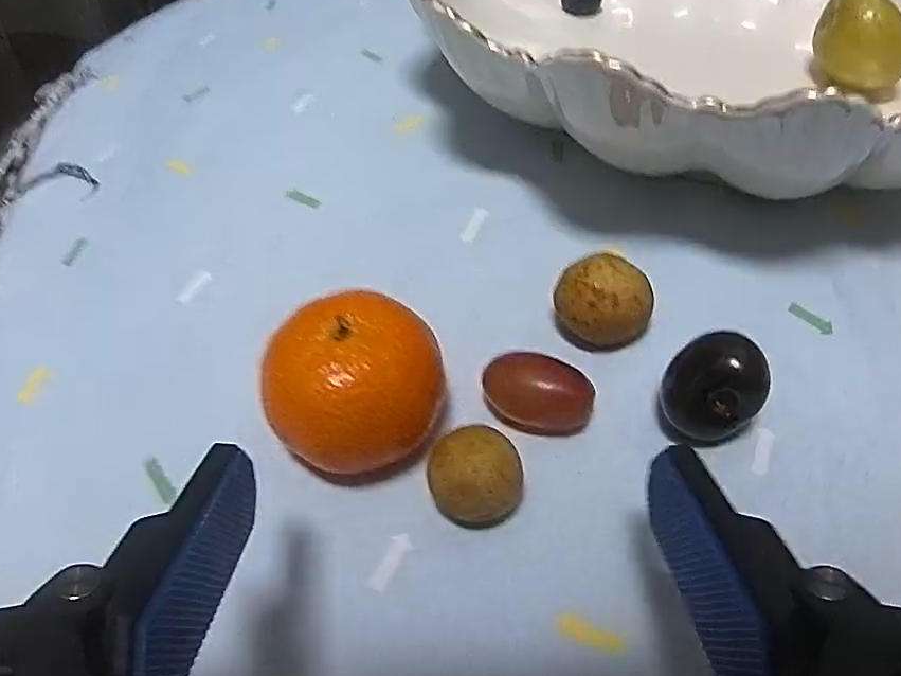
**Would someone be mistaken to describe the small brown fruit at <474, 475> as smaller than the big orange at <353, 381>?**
no

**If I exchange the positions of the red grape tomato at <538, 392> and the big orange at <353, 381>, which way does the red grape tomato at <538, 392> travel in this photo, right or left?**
left

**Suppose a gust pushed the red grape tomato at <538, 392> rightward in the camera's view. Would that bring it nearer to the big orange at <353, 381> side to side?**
no

